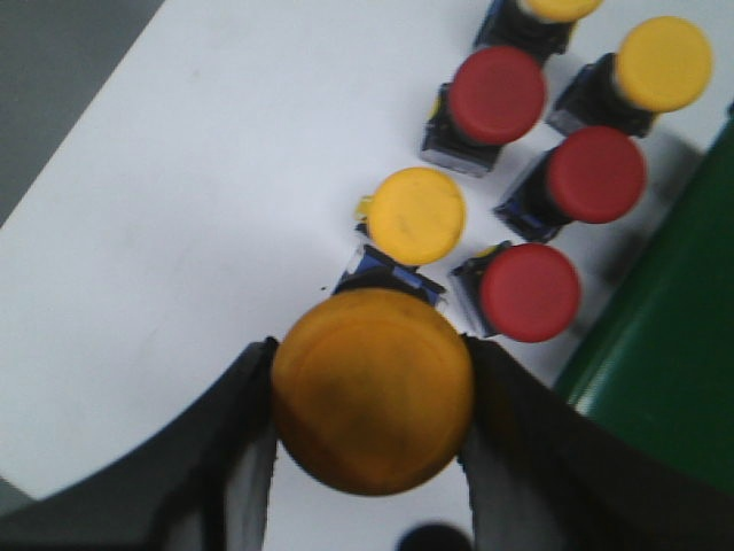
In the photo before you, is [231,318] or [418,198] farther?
[231,318]

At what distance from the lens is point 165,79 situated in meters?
0.29

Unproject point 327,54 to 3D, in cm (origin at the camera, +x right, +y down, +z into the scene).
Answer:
(-2.1, -10.2, 29.5)

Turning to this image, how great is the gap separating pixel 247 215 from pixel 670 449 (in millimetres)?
216

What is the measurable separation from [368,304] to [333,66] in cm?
21.4

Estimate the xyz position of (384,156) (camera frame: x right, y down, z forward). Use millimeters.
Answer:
(9, -49, 293)

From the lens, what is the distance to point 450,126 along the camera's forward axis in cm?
25.7

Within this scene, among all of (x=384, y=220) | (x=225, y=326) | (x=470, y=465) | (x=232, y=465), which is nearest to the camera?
(x=232, y=465)

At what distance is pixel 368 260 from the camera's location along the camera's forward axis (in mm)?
253

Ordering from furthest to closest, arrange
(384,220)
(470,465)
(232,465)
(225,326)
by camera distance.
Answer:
(225,326) → (384,220) → (470,465) → (232,465)

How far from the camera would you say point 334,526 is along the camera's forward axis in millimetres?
283

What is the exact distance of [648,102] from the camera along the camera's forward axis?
0.749 feet

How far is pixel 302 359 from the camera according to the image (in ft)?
0.35

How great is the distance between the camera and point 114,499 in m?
0.06

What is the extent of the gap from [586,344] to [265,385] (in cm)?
16.1

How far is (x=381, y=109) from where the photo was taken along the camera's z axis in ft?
0.96

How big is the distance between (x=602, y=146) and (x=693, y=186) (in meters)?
0.05

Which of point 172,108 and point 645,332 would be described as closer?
point 645,332

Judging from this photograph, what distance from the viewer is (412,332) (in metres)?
0.11

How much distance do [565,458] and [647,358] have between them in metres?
0.18

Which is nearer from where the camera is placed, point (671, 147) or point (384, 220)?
point (384, 220)

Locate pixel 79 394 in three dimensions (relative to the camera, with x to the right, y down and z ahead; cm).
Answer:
(-14.3, 7.2, 28.2)

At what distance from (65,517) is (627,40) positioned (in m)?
0.24
